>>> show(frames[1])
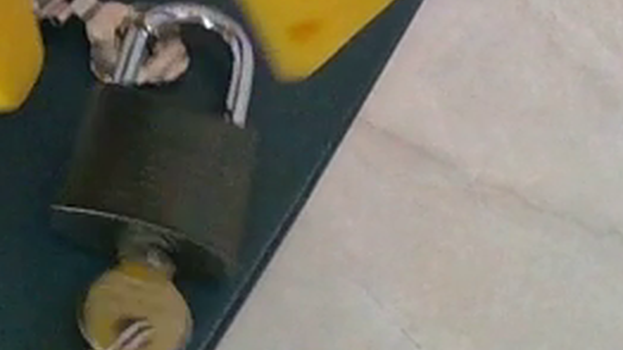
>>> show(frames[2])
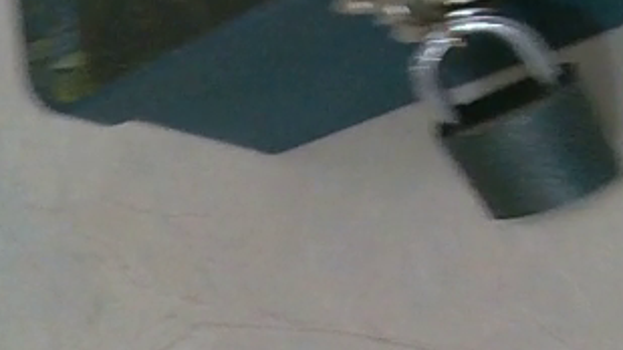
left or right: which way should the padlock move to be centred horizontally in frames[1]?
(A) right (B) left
(A)
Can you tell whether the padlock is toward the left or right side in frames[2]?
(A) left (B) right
(B)
